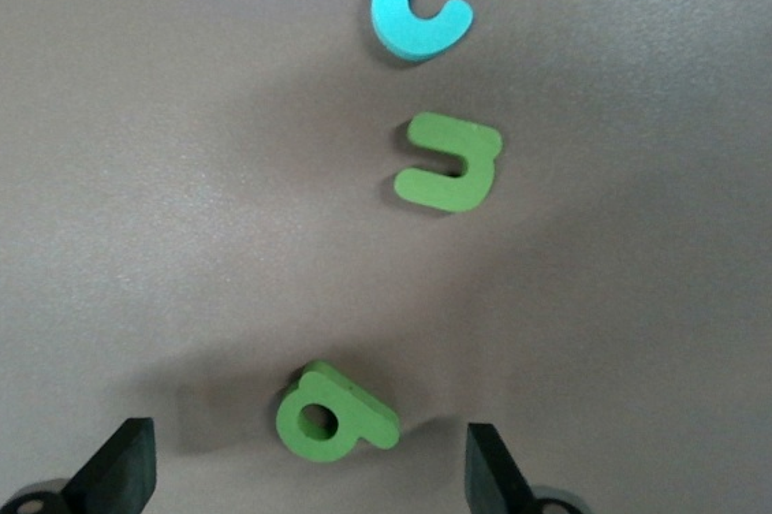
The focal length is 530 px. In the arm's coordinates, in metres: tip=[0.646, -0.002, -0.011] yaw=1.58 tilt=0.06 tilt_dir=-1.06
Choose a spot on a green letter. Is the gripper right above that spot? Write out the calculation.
Green letter: at (334, 416)
Spot straight below the gripper: (311, 448)
Error right in the picture ≈ 0.007 m
Error up in the picture ≈ 0.013 m
Picture right, in the arm's axes = (cos(yaw), sin(yaw)) = (cos(1.58), sin(1.58)) = (-0.009, 1.000)
Picture up, in the arm's axes = (-sin(yaw), cos(yaw)) = (-1.000, -0.009)
Move = error right · picture right + error up · picture up = 0.007 · (-0.009, 1.000) + 0.013 · (-1.000, -0.009) = (-0.013, 0.007) m
New position = tip + move = (0.646, -0.002) + (-0.013, 0.007) = (0.633, 0.005) m
Distance to move = √((-0.013)² + 0.007²) = 0.015 m
Lined up (within 0.02 m)? 0.015 < 0.02, so yes
